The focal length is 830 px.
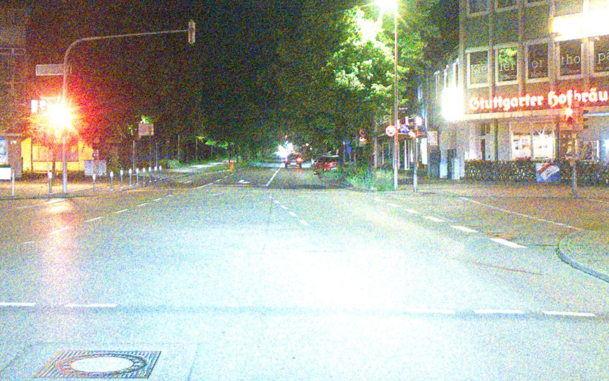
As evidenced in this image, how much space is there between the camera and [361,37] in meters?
38.3

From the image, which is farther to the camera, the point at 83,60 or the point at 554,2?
the point at 83,60

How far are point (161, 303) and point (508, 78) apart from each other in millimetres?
34127

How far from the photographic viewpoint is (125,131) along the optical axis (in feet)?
211

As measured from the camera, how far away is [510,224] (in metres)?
19.2

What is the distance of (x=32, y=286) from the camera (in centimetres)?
949

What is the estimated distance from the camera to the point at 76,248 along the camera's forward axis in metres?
13.3

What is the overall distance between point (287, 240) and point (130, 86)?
4861cm

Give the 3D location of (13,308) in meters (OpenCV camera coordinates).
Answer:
(-2.87, 1.10, 8.17)

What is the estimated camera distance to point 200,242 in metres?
14.3

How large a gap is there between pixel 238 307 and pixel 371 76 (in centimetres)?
3215

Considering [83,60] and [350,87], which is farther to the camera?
[83,60]

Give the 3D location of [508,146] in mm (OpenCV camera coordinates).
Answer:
(10165, -2095, 41952)

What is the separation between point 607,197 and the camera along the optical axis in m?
29.5

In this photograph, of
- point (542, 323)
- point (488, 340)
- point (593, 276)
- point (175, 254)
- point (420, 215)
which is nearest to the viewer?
point (488, 340)

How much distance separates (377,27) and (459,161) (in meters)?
12.6

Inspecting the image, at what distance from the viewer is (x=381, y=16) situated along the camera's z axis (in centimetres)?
4051

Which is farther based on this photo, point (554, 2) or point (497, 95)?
point (497, 95)

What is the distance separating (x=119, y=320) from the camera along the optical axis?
7611mm

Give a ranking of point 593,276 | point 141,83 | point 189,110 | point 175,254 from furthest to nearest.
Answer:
point 189,110 → point 141,83 → point 175,254 → point 593,276

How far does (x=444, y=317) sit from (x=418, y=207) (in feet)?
57.4

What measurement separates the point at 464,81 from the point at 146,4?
2940 centimetres

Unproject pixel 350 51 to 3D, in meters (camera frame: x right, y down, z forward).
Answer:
(2.19, -6.21, 39.09)
